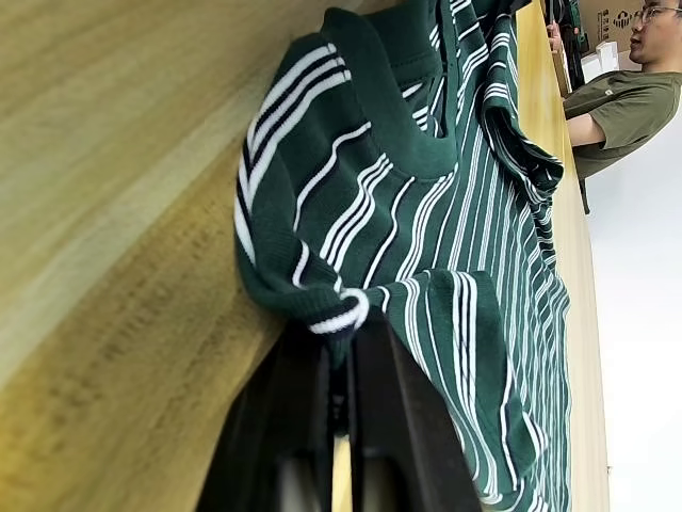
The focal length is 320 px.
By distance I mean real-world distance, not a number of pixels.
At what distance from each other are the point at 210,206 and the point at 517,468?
0.20m

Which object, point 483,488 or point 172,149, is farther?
point 483,488

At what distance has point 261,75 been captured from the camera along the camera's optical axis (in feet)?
0.30

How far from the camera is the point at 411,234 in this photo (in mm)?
137

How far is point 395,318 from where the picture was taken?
0.11 m

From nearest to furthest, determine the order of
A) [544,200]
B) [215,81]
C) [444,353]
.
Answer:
[215,81]
[444,353]
[544,200]

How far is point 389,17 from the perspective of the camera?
0.411ft

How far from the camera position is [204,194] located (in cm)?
7.5

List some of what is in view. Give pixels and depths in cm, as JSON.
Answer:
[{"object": "fabric", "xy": [352, 245], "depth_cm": 10.8}]

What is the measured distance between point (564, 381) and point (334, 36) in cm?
41.2

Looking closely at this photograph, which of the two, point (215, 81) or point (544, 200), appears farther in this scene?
point (544, 200)

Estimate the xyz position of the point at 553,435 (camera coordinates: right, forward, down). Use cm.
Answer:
(20.0, 30.5, 15.0)

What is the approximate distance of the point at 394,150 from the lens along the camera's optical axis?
13.0 centimetres

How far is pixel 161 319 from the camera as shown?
6.5 centimetres

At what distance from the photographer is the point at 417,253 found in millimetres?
139

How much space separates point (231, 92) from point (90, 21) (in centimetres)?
3.0

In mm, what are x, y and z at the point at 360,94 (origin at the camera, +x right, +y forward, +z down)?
(7, 113, -63)
